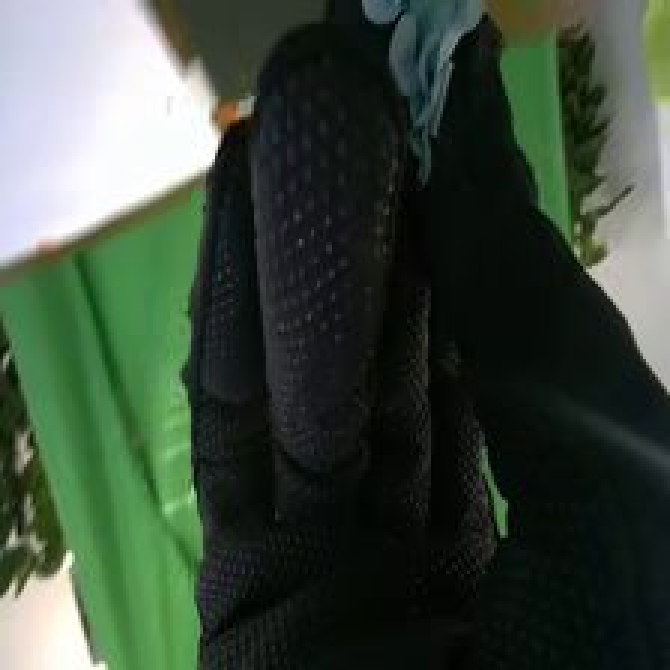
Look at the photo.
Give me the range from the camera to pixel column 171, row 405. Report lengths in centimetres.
About 117.6 cm
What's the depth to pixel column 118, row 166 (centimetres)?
About 21.2 cm
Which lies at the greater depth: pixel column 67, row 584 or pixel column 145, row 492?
Pixel column 67, row 584
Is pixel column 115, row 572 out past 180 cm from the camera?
No
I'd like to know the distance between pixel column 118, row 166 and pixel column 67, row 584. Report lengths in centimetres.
About 350.4 cm
